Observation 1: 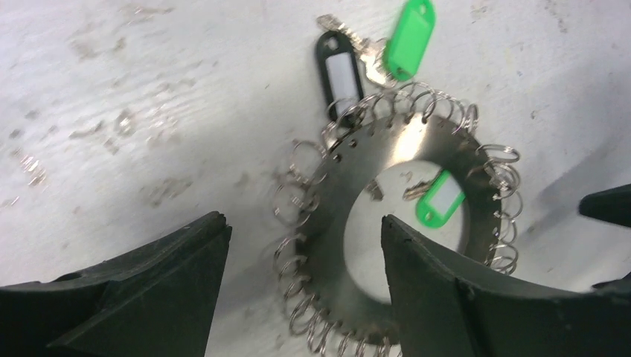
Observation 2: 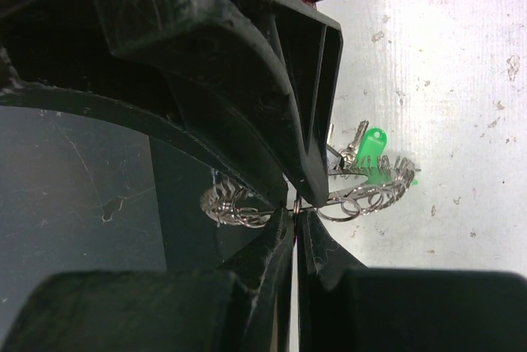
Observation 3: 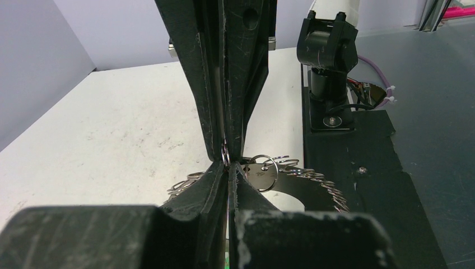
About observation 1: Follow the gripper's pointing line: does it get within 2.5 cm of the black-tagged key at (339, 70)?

Nope.

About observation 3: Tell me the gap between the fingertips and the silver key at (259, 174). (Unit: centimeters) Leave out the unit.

2.2

